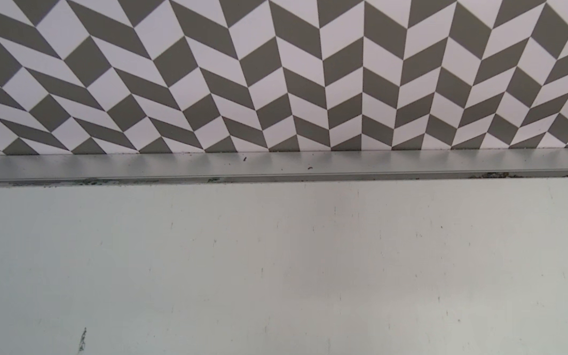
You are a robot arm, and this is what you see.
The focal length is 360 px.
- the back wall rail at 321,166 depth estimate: 29.1 centimetres
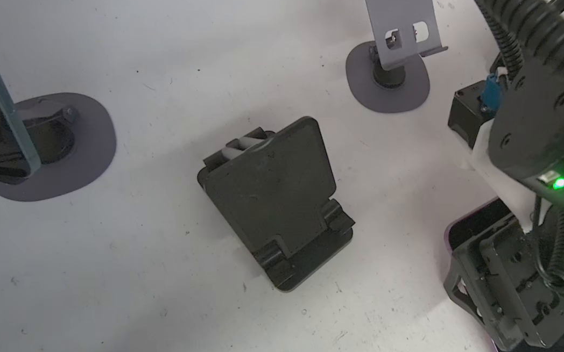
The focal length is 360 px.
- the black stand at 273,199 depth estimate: 23.8 centimetres
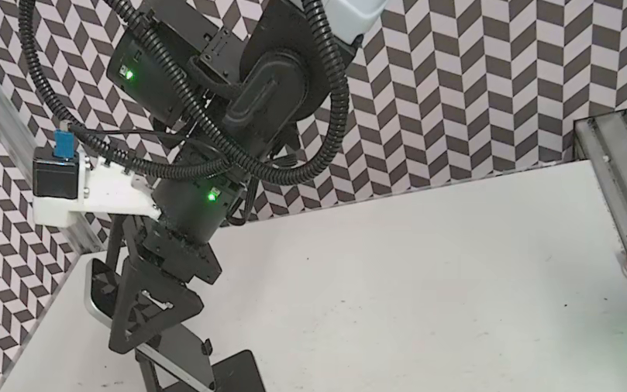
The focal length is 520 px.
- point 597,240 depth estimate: 53.6 centimetres
